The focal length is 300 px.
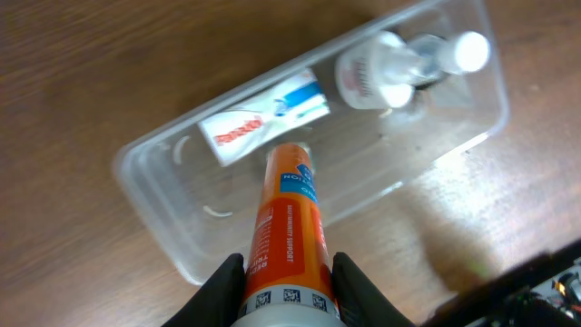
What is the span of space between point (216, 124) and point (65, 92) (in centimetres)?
15.4

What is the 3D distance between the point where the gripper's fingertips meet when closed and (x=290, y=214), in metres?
0.02

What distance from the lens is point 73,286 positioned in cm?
32.6

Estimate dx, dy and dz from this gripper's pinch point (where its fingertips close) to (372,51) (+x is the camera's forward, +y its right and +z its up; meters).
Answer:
(0.138, 0.066, 0.123)

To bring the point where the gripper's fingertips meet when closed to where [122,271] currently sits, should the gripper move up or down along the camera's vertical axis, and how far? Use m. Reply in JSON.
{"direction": "down", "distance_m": 0.088}

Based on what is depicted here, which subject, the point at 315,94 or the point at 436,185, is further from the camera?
the point at 436,185

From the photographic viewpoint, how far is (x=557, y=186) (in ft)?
1.37

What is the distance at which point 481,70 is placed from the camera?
0.29m

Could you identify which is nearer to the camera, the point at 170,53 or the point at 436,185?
the point at 170,53

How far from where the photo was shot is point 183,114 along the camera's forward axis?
1.018ft

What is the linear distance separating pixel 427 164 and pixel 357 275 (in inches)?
13.26

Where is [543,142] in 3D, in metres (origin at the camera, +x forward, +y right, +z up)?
(0.398, 0.345, 0.030)

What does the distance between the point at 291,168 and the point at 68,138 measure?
0.893ft

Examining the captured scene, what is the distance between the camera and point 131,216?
32.2cm

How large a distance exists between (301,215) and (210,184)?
24.2 centimetres

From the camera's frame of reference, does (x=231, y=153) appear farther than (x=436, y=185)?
No

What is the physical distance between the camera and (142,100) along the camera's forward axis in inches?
11.83

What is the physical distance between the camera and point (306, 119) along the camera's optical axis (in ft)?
0.98

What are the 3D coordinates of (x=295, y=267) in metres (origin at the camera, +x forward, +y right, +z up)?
(0.081, 0.001, -0.028)

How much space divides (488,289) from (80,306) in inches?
21.48

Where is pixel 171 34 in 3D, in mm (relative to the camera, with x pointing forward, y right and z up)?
(293, -120, 129)

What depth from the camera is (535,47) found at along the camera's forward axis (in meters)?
0.37

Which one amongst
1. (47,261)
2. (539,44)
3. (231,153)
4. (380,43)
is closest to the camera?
(380,43)

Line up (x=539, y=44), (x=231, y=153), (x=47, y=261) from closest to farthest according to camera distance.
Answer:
1. (x=231, y=153)
2. (x=47, y=261)
3. (x=539, y=44)

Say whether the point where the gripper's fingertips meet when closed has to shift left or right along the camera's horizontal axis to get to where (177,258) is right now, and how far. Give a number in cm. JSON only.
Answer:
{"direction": "left", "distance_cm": 9.2}

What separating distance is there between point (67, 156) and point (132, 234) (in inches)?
4.13

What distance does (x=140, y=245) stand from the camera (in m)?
0.33
